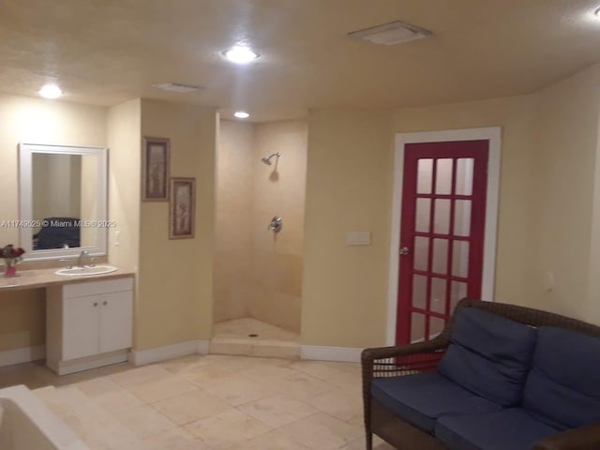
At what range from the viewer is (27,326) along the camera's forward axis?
443 centimetres

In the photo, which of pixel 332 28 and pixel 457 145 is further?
pixel 457 145

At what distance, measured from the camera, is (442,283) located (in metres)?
4.23

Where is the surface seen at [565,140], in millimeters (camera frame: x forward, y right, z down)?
(3160, 1632, -521)

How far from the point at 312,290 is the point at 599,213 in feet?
8.34

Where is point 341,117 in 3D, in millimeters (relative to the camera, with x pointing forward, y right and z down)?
(4535, 368, -946)

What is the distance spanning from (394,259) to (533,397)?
1961 mm

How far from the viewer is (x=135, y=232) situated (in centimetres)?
438

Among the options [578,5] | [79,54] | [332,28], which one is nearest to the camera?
[578,5]

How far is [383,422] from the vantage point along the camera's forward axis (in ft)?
9.62

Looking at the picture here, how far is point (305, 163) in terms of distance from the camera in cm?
534

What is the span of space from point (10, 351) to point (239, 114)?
295 centimetres

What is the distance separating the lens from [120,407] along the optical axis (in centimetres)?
360

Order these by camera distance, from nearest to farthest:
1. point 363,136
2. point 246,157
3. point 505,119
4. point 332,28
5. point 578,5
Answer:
point 578,5
point 332,28
point 505,119
point 363,136
point 246,157

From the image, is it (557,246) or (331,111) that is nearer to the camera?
(557,246)

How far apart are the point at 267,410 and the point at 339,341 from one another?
122cm

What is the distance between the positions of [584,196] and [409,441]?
1656 mm

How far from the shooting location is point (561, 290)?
10.3 feet

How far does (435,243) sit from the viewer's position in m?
4.23

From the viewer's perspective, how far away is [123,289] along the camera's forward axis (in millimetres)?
4387

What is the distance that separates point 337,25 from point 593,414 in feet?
6.89

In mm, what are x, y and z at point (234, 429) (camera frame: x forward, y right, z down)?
(3328, -421, 1324)
